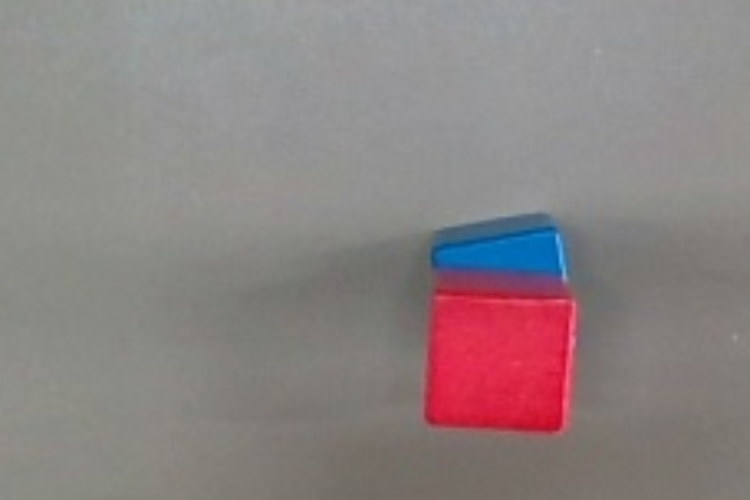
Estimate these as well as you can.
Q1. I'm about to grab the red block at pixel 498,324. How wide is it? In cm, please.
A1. 5.0 cm

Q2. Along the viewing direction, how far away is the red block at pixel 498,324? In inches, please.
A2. 17.2 in

